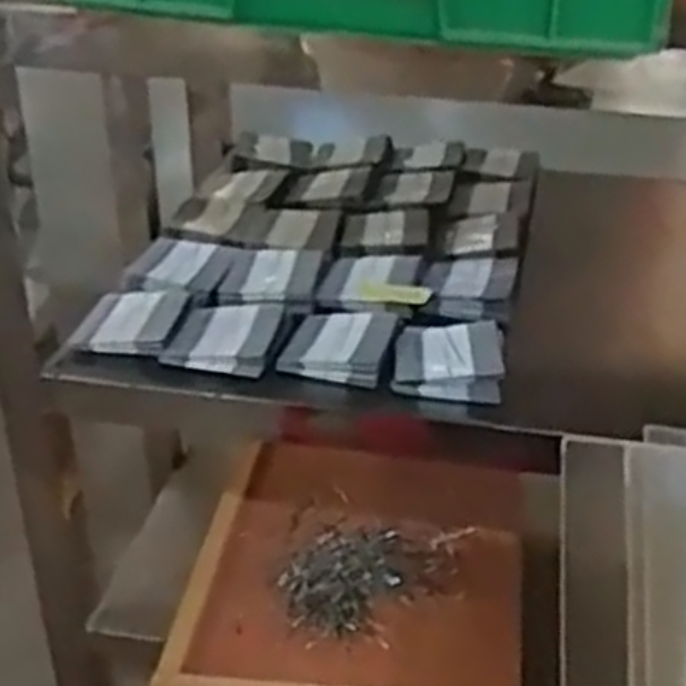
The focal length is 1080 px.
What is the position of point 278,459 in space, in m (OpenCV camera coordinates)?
(-0.069, 0.126, 1.164)

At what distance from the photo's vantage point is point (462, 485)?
1.12 m

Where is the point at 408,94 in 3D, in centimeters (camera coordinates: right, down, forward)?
(7.5, -28.1, 123.2)

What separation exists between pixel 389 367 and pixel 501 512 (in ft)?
1.16

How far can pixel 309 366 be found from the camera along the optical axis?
2.652ft

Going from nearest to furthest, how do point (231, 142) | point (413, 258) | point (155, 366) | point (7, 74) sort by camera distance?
1. point (7, 74)
2. point (155, 366)
3. point (413, 258)
4. point (231, 142)

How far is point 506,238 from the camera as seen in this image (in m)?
0.97

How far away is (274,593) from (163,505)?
6.70 inches

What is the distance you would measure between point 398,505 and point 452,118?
443 millimetres

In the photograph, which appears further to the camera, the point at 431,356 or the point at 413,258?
the point at 413,258

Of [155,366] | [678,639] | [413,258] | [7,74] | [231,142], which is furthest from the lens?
[231,142]

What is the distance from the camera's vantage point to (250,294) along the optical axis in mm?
898

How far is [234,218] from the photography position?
1.03 m

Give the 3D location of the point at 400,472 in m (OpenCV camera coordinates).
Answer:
(0.061, 0.138, 1.140)

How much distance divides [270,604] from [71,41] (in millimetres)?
520

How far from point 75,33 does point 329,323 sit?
11.46 inches

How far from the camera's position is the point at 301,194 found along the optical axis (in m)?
1.07

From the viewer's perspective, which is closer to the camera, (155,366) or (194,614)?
(155,366)

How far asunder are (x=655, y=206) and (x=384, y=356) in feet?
1.30

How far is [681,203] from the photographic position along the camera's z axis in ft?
3.45

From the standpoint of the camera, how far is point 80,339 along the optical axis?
84.3cm

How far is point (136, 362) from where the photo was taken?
0.83 m

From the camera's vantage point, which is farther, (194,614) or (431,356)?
(194,614)
